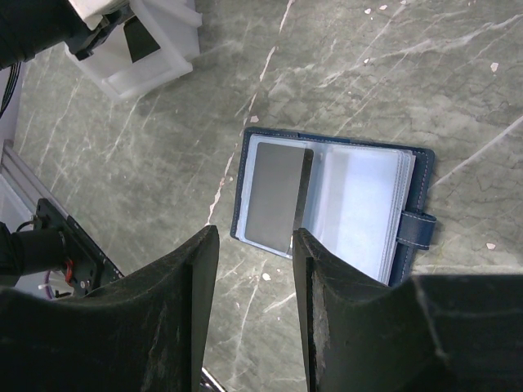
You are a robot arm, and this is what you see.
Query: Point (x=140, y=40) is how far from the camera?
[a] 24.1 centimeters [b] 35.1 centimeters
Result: b
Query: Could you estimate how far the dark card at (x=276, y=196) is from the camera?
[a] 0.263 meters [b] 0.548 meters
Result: a
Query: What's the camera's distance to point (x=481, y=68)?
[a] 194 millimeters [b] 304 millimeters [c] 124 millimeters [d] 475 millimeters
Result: a
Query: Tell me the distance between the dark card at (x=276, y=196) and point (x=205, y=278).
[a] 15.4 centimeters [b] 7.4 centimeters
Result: a
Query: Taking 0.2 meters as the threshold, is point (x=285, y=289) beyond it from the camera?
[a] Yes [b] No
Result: a
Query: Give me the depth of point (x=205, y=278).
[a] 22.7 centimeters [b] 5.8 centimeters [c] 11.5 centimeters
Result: c
